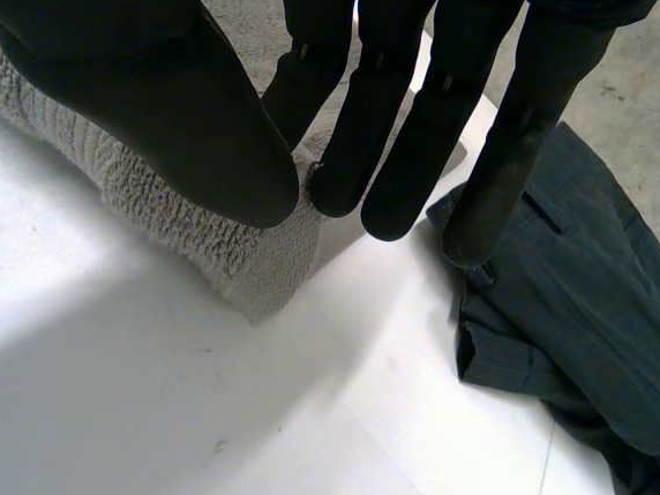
- Judging by depth only, is the surface at column 154, row 242 nearer to the viewer than the surface at column 556, row 368? Return a boolean.
- true
- what is distance of the surface at column 396, row 319 to the camera
No need to be exact.
- 9 in
- Given the surface at column 415, row 493 and the surface at column 534, row 193, return the one farther from the camera.
- the surface at column 534, row 193
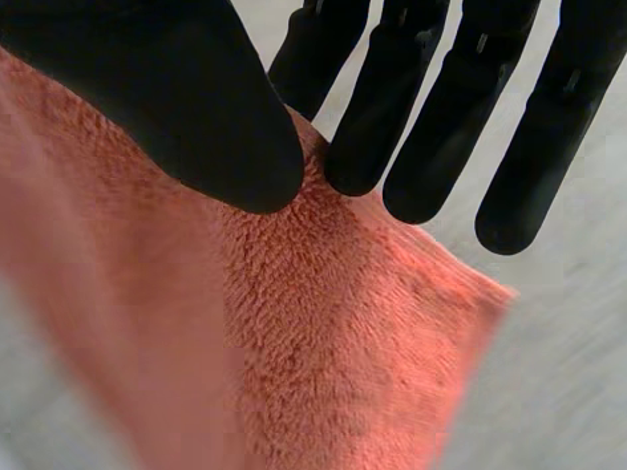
- Judging by depth only, is the surface at column 278, row 11 nearer to the viewer than the surface at column 594, row 125? Return a boolean.
- false
- what is distance of the surface at column 546, row 372 to the camera
No need to be exact.
- 21 in
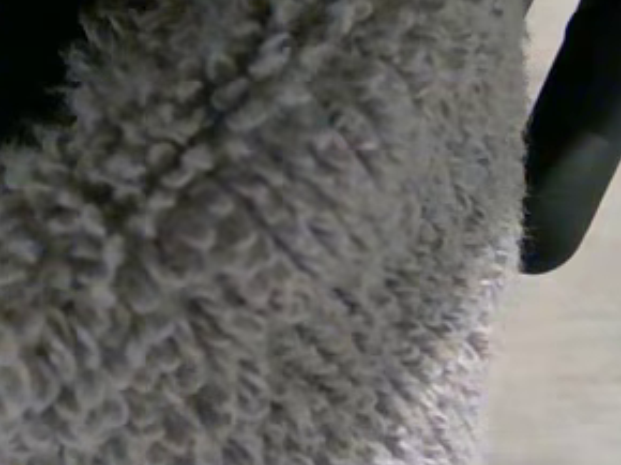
- what is distance of the surface at column 566, row 313 to the camera
No need to be exact.
- 21 in
